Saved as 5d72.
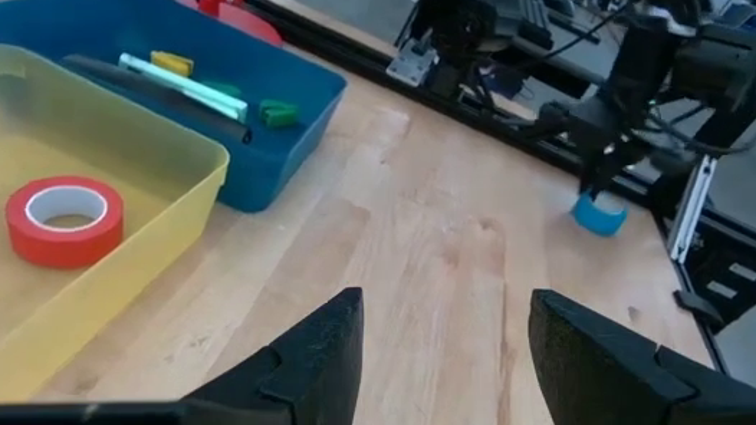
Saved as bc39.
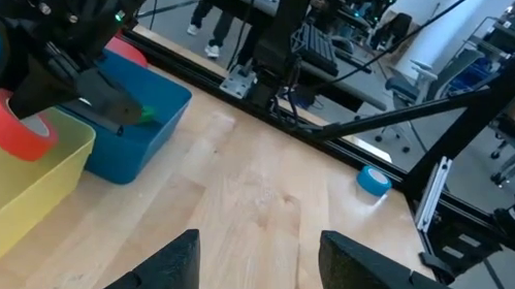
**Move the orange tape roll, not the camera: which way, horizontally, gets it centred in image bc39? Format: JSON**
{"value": "right"}

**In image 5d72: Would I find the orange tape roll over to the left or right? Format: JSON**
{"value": "left"}

